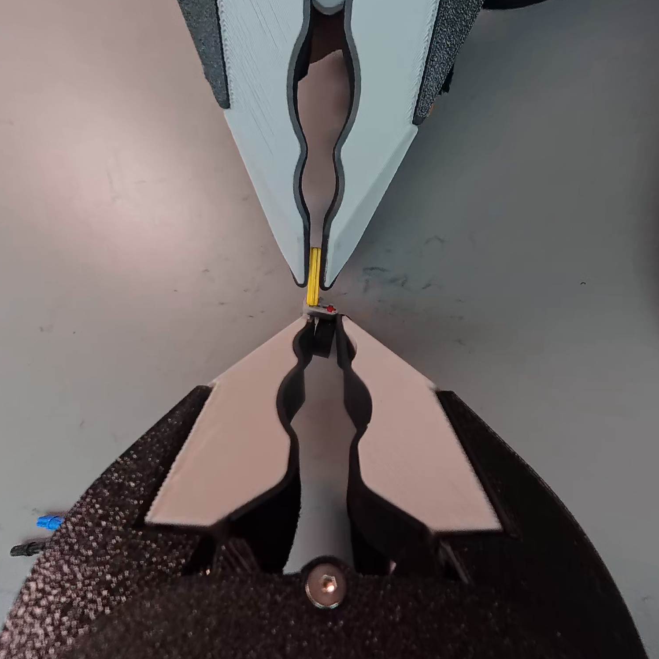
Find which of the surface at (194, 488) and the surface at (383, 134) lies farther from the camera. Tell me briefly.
The surface at (383, 134) is more distant.
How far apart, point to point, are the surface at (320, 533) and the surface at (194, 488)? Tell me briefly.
The distance is about 3.9 inches.
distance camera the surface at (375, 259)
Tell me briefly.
About 7.0 inches.
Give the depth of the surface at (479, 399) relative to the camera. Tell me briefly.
The camera is 6.0 inches from the surface at (479, 399).
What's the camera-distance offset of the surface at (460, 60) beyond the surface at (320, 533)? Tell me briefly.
Depth difference is 2.3 inches.
